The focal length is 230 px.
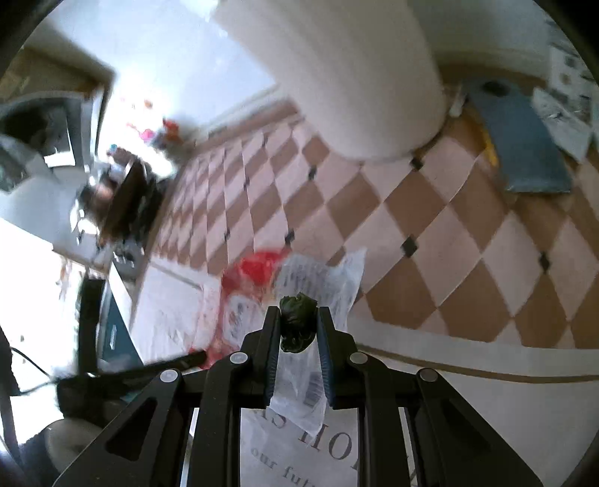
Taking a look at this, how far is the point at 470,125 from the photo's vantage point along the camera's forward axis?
137 mm

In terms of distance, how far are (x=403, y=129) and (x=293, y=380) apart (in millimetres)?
222

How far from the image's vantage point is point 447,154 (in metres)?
0.146

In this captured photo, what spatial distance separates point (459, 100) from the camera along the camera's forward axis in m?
0.142

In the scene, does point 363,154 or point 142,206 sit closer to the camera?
point 363,154

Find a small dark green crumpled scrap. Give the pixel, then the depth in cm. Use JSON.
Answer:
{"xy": [298, 322], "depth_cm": 11.3}

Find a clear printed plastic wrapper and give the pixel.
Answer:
(318, 285)

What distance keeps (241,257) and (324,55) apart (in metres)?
0.213

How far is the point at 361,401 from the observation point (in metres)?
0.060

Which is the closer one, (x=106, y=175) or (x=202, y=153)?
(x=202, y=153)

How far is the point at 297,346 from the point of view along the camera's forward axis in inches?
4.54

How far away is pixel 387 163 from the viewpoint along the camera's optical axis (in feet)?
0.597

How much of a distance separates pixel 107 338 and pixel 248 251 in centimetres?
126.5

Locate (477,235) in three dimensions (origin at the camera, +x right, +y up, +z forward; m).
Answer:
(0.118, 0.012, 0.118)

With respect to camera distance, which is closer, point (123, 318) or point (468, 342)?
point (468, 342)

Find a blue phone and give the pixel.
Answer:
[524, 146]

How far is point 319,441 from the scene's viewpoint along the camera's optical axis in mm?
129

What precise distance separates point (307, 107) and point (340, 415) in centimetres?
24.4

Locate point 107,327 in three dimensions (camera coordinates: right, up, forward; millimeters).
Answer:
(-1033, -402, 889)

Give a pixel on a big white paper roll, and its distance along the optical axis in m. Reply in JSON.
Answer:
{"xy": [352, 82], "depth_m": 0.131}

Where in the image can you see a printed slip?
[562, 124]

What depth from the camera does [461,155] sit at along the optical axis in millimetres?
138
